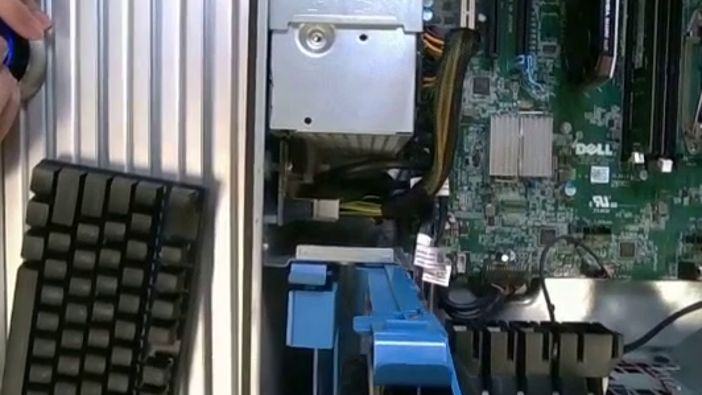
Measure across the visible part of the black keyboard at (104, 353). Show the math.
Real size ≈ 12.1 cm
Edge pixels: (9, 339), (176, 364)
Size in the image = √((176 − 9)² + (364 − 339)²) = 169 px
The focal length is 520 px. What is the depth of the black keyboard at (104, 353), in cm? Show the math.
Distance from the camera = focal length × real size ÷ size in the image = 520 × 12.1 ÷ 169 = 37.2 cm
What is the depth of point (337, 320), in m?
0.248
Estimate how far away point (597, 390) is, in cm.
30.1
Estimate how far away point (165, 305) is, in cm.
36.6
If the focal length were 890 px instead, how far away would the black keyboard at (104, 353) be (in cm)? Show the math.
Distance from the camera = focal length × real size ÷ size in the image = 890 × 12.1 ÷ 169 = 63.7 cm
